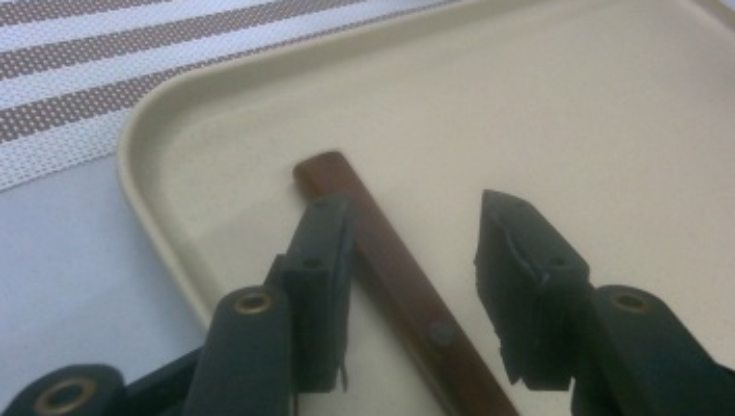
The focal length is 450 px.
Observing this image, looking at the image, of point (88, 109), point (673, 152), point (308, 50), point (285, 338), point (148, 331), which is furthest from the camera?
point (673, 152)

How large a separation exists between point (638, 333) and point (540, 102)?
15.4cm

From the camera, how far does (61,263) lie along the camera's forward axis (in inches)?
4.37

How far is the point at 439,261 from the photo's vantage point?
0.450 feet

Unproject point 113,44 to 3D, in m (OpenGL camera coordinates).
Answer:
(-0.086, 0.055, -0.151)

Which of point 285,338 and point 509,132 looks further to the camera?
point 509,132

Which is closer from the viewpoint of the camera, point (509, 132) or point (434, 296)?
point (434, 296)

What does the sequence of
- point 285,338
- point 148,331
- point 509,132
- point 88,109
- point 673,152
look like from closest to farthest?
1. point 285,338
2. point 148,331
3. point 88,109
4. point 509,132
5. point 673,152

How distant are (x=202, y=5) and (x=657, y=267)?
7.76 inches

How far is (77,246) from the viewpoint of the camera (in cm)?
11.4

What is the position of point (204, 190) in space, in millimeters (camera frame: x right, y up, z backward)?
(-46, 5, -128)

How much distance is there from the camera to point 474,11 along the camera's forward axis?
0.21m

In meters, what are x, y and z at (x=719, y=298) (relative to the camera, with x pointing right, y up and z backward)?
(0.128, -0.033, -0.162)

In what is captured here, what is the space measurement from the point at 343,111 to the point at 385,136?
1.7 centimetres

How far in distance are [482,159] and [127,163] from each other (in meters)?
0.12

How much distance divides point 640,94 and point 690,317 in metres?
0.12

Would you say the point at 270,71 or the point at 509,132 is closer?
the point at 270,71

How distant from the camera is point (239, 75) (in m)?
0.14

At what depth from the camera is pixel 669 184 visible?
0.19 m

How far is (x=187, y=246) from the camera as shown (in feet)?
0.38

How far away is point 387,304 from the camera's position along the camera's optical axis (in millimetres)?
120

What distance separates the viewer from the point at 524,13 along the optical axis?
0.762 feet

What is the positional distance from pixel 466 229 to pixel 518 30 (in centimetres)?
13.0
